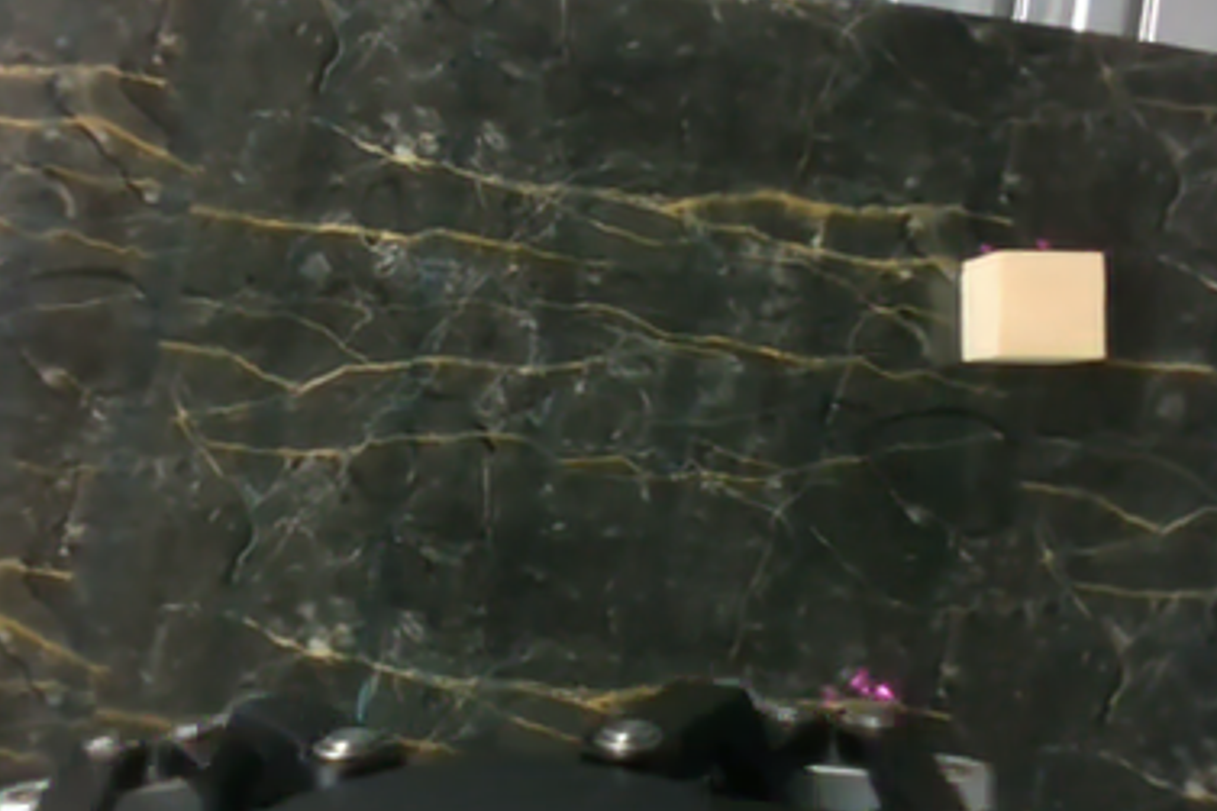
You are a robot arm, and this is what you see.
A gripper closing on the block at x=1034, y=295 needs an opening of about 3.9 cm.
